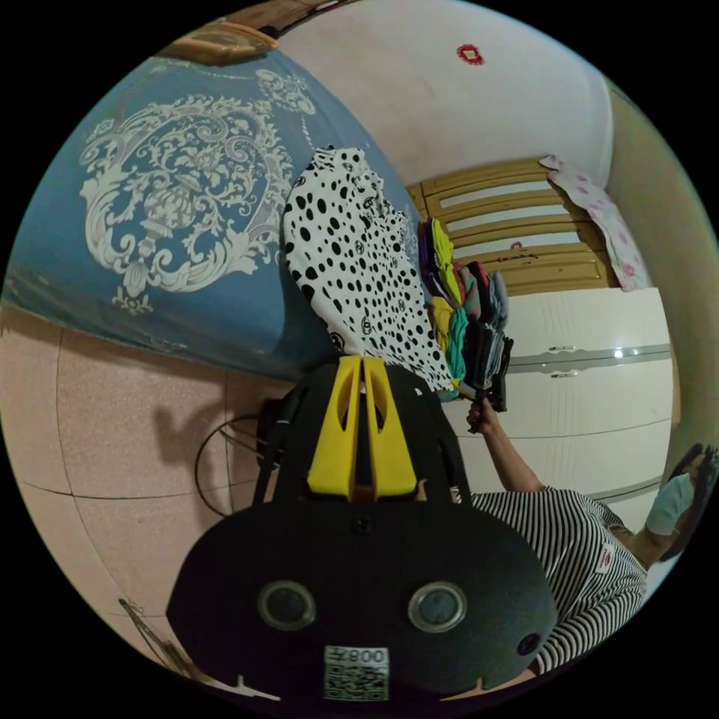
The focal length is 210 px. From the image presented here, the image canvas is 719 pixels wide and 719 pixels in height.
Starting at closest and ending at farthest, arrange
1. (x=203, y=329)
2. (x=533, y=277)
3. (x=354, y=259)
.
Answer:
(x=203, y=329), (x=354, y=259), (x=533, y=277)

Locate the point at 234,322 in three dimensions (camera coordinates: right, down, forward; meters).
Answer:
(-0.167, -0.057, 0.243)

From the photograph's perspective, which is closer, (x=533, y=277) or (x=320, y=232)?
(x=320, y=232)

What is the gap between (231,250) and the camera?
217mm

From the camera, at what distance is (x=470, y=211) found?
1735mm

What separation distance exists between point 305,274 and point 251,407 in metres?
0.66

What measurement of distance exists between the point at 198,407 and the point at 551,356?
6.939ft

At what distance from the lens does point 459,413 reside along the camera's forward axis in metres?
1.58

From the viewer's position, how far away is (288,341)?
0.33m

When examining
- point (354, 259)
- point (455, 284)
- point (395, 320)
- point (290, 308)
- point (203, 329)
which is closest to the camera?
point (203, 329)

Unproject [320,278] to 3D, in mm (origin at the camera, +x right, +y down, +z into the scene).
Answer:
(-73, -150, 342)

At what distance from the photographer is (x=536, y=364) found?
50.37 inches

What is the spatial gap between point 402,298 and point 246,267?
520 mm

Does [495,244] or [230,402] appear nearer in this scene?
[230,402]

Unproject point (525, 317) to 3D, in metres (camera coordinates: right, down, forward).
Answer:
(1.304, -0.391, 1.361)

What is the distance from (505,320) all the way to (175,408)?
5.764 ft

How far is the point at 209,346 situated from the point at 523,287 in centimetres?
207.9

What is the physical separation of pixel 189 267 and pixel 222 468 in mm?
757

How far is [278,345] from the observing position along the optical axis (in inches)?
12.69

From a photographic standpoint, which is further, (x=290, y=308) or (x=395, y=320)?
(x=395, y=320)

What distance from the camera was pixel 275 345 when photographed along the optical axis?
0.32m

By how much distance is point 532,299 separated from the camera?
52.65 inches

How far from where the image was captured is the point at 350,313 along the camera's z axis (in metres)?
0.41
